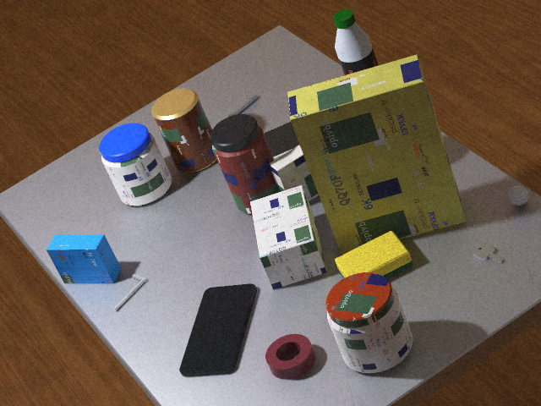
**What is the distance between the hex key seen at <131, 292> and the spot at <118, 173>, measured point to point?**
0.7 ft.

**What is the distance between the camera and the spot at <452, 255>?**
6.3 ft.

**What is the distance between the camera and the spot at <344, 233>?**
6.4 ft.

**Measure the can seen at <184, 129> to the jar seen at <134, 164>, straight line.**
0.3 ft.

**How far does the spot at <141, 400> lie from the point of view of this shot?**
10.2 ft.

